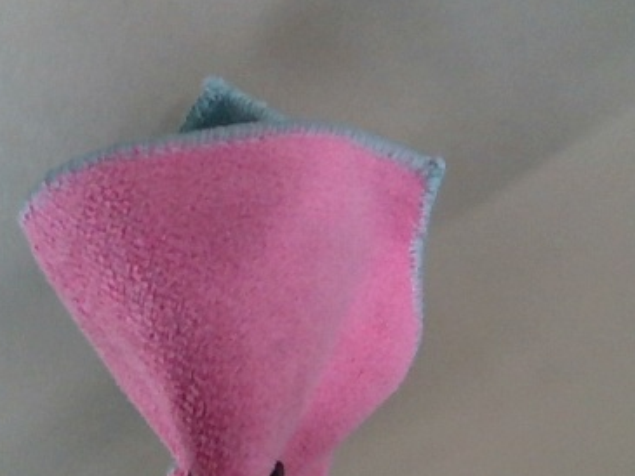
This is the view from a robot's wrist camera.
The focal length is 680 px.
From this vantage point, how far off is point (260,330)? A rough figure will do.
Roughly 14 centimetres from the viewpoint.

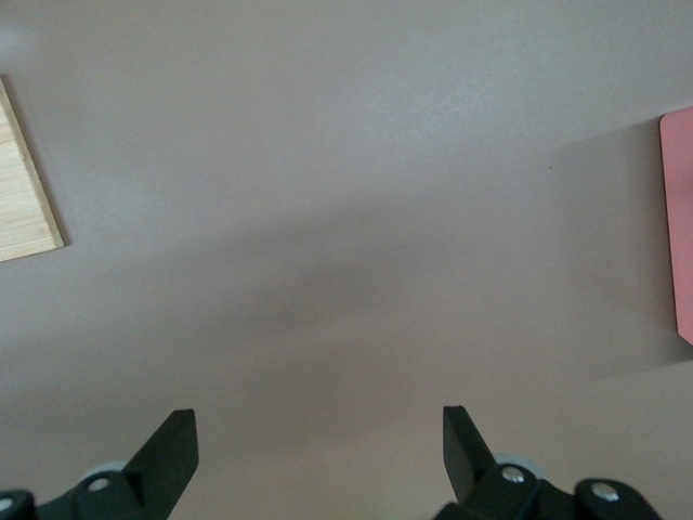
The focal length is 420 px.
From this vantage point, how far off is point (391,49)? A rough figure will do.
Roughly 52 centimetres from the viewpoint.

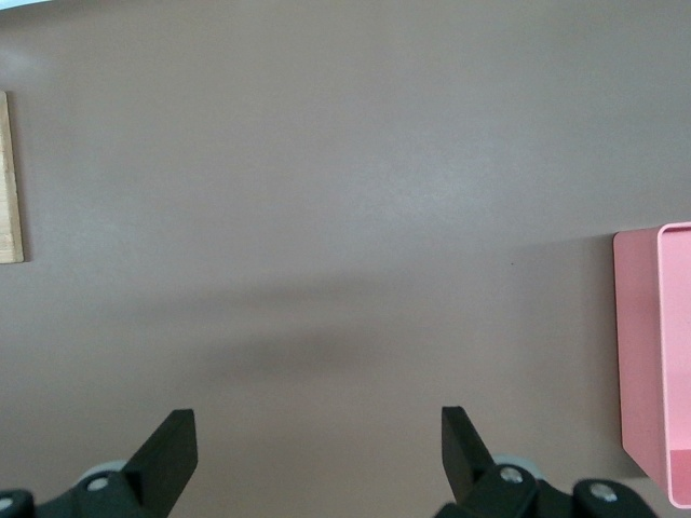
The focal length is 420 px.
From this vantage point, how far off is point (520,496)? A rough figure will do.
Roughly 10 centimetres from the viewpoint.

